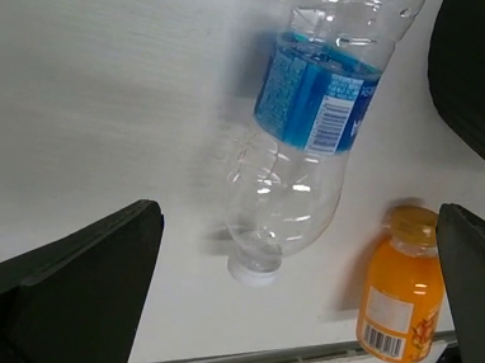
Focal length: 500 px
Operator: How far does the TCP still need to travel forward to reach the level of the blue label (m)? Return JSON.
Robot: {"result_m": 0.089}
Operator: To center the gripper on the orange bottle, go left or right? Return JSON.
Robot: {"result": "right"}
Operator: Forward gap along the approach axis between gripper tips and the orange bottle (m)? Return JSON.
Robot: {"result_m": 0.079}
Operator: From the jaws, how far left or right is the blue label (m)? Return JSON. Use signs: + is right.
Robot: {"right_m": 0.006}
